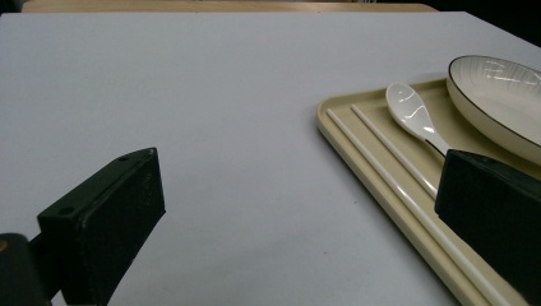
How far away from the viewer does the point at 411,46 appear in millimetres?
410

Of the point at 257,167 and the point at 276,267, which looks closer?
the point at 276,267

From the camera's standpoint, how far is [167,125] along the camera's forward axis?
0.213 metres

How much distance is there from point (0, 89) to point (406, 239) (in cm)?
31.3

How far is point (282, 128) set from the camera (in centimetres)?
23.2

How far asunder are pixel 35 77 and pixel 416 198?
12.49 inches

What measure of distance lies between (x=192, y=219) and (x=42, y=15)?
303 millimetres

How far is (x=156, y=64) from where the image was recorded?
0.874 ft

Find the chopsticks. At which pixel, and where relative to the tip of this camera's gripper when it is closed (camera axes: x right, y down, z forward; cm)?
(389, 176), offset (8.0, 1.6, 9.6)

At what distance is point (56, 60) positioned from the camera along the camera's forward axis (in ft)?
0.809

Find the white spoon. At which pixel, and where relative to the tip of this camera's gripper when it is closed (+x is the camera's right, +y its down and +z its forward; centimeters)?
(414, 117), offset (12.1, -3.4, 14.0)

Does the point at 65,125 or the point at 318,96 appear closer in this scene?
the point at 65,125

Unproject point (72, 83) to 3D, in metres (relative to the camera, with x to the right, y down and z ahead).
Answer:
(-0.165, -0.058, 0.229)

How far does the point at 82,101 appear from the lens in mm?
216

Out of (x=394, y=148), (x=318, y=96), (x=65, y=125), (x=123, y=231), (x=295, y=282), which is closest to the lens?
(x=123, y=231)

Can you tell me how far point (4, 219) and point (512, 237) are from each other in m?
0.215

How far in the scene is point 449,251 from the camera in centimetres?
17.3

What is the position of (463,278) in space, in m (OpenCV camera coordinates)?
(0.113, 0.074, 0.161)

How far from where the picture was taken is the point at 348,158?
20.5 cm
